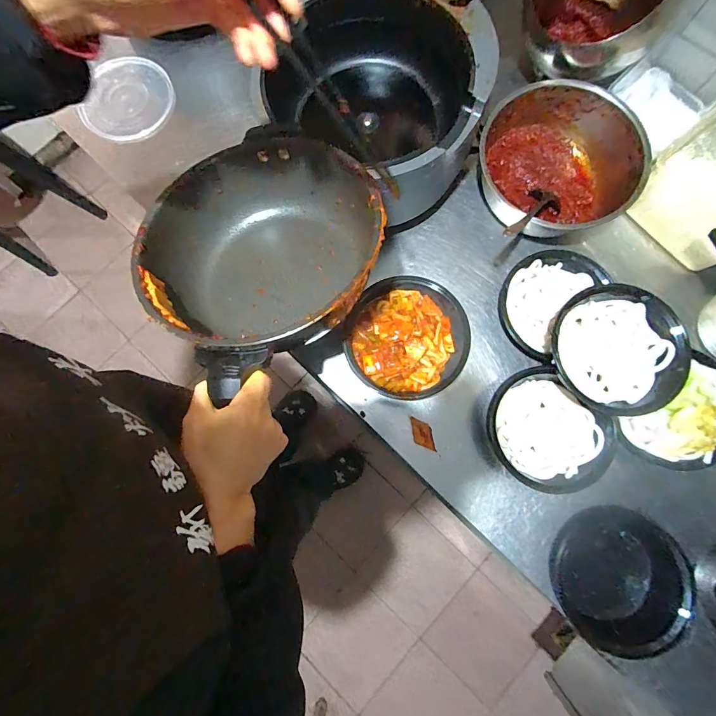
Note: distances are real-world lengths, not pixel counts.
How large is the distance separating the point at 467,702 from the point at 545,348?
56.57 inches

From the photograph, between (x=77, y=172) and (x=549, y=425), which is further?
(x=77, y=172)

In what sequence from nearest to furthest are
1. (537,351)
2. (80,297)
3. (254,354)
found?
(254,354) < (537,351) < (80,297)

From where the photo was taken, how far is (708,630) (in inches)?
20.42

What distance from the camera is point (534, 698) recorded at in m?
1.239

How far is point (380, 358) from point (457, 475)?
0.219m

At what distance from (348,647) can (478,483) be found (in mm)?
1199

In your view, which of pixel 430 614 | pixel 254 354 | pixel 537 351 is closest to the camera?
pixel 254 354

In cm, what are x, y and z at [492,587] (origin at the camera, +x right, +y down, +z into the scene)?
(47.7, 81.5, 131.0)

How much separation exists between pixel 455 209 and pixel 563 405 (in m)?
0.365

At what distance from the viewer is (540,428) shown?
21.60 inches

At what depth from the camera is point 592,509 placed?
1.821 feet

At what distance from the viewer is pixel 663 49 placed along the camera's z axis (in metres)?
0.625

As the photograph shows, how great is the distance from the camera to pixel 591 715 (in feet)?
2.527

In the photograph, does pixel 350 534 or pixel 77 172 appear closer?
pixel 350 534

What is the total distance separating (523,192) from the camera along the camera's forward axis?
2.032ft

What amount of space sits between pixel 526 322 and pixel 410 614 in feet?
4.157

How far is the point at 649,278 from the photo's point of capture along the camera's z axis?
2.094 ft

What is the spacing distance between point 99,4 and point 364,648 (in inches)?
67.28

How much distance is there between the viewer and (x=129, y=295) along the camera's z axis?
1.561 metres

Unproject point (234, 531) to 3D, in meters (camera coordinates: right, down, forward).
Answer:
(-0.103, 0.144, 0.306)

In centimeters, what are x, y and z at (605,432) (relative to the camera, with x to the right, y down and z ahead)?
(35.2, 10.6, 52.6)
